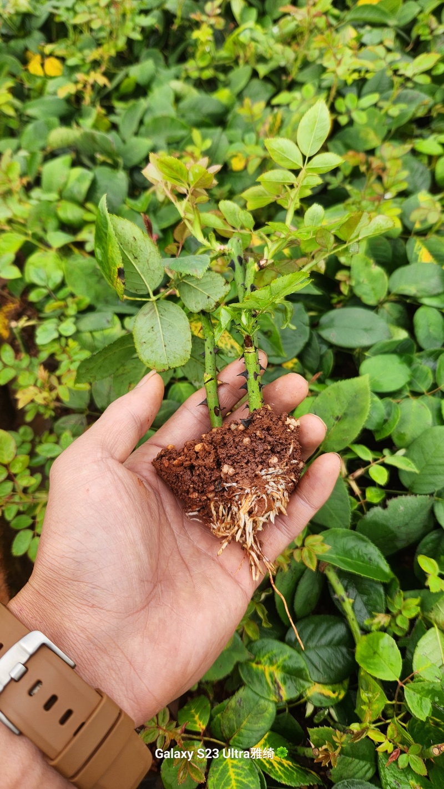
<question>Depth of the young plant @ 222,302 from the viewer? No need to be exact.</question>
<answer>17 centimeters</answer>
